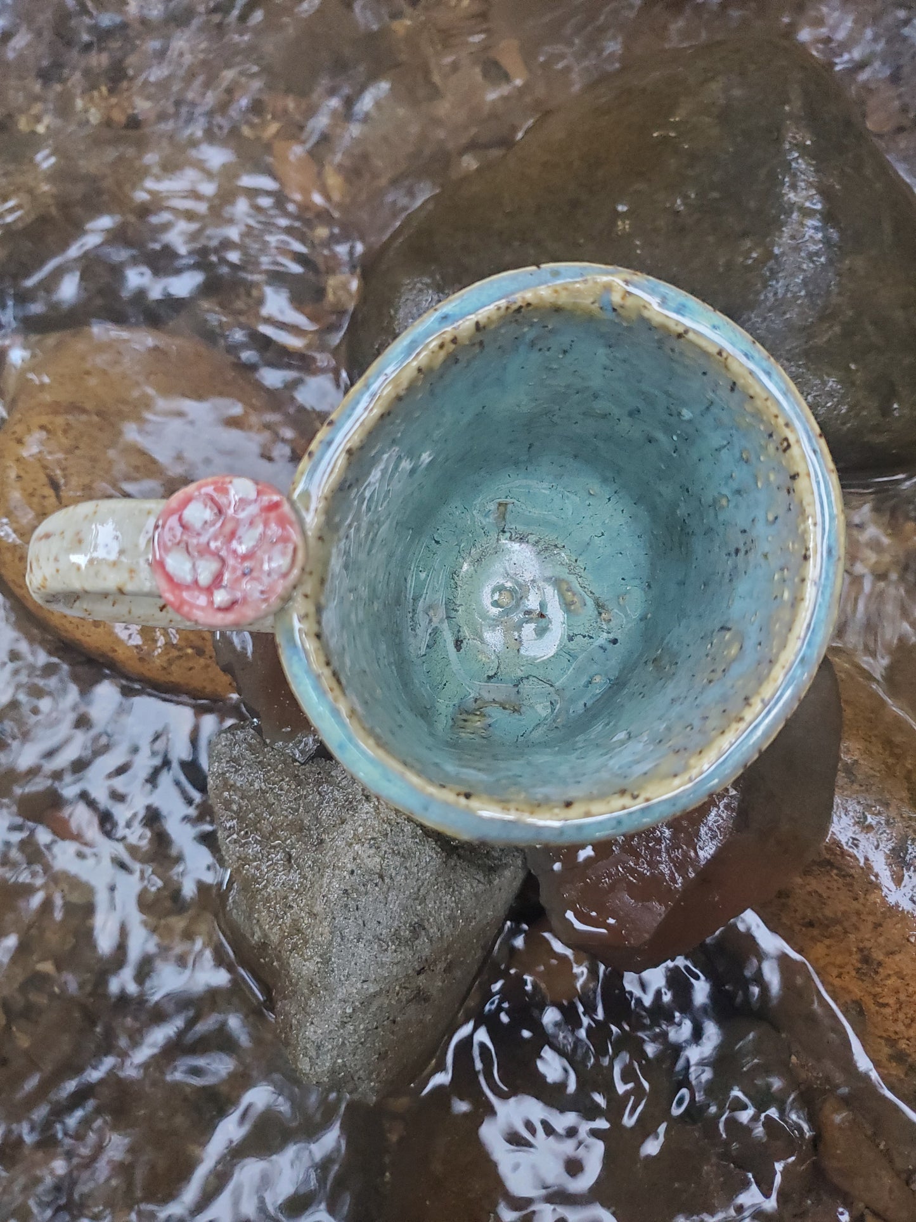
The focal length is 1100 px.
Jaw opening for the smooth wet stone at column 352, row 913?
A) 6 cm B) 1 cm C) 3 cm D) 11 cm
A) 6 cm
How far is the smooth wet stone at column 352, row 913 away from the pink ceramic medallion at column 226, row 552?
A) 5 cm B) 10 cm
B) 10 cm
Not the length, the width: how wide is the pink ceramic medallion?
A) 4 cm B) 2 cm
B) 2 cm
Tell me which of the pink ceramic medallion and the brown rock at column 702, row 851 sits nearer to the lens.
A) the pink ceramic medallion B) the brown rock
A) the pink ceramic medallion
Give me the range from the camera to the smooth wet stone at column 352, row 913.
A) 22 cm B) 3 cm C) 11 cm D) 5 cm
A) 22 cm
